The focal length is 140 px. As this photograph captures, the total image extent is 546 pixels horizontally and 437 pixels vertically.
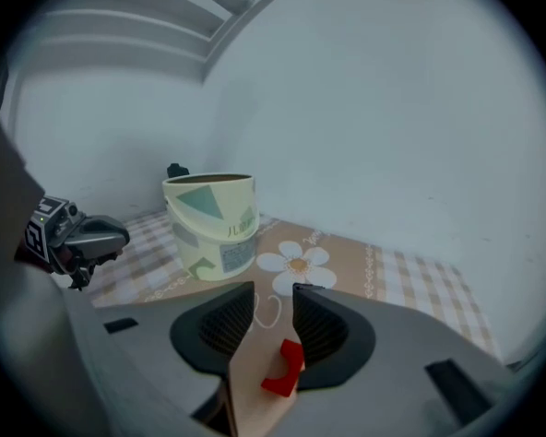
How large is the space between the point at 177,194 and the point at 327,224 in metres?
0.425

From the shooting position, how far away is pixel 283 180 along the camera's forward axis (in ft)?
1.603

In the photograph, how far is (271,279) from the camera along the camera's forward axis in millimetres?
262

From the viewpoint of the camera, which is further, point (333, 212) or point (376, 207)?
point (333, 212)

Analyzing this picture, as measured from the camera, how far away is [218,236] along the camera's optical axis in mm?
213

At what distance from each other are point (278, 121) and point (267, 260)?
45.4 cm

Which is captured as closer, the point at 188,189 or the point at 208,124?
the point at 188,189

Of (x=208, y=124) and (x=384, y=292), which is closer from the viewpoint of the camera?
(x=384, y=292)

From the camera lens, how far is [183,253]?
0.748 ft

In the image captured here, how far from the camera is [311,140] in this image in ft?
1.296

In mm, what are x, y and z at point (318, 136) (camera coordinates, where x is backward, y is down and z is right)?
(-380, -252, 141)

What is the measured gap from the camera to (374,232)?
14.77 inches

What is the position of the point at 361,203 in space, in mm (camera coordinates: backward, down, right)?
(-374, -45, 264)

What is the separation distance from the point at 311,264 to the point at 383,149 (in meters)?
0.362

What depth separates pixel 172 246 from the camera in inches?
13.13

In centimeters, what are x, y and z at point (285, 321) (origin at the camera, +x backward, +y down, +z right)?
(-18.3, 15.6, 1.9)

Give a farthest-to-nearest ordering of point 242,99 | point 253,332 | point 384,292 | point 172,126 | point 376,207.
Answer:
point 172,126
point 242,99
point 376,207
point 384,292
point 253,332

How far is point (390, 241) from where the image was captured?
1.161 ft

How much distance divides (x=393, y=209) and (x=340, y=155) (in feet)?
0.731

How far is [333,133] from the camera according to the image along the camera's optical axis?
353 millimetres

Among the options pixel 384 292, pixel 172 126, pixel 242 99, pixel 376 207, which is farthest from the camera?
pixel 172 126

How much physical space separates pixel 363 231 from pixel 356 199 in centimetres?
10.6

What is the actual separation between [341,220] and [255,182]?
359 millimetres
